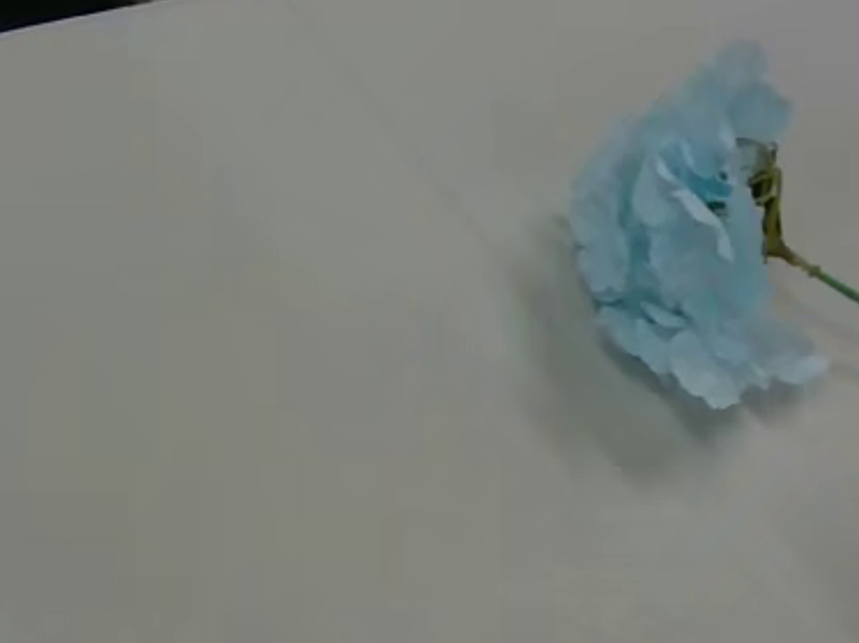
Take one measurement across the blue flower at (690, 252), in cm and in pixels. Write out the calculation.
Actual size ≈ 13.9 cm
Edge pixels: (669, 93), (711, 410)
Apparent size = √((711 - 669)² + (410 - 93)²) = 320 px
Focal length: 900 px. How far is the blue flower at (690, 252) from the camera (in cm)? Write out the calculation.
Distance = focal length × actual size / apparent size = 900 × 13.9 / 320 = 39.1 cm
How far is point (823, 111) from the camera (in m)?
0.541
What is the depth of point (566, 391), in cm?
39.6
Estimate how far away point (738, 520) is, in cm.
37.9
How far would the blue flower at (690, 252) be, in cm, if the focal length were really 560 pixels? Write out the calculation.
Distance = focal length × actual size / apparent size = 560 × 13.9 / 320 = 24.3 cm
